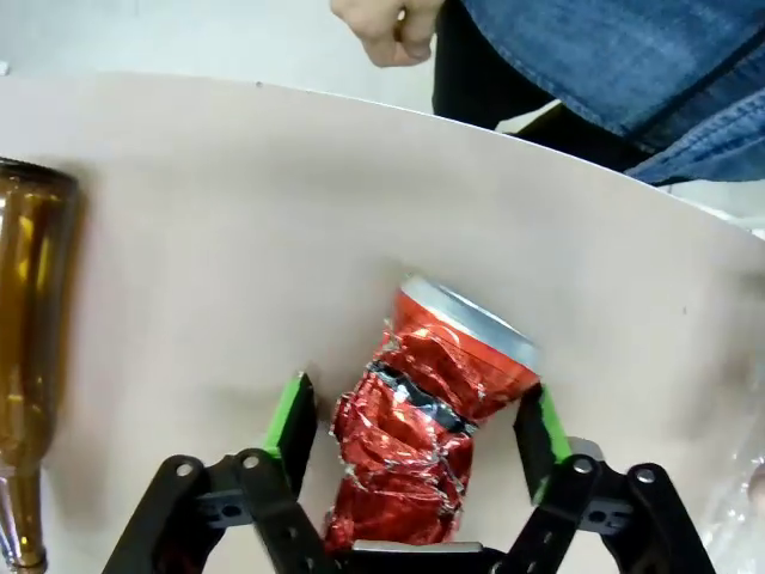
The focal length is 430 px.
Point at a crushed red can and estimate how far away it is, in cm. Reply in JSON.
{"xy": [424, 444], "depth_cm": 12.1}
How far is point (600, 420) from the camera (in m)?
0.160
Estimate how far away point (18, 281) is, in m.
0.117
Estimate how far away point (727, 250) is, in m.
0.157
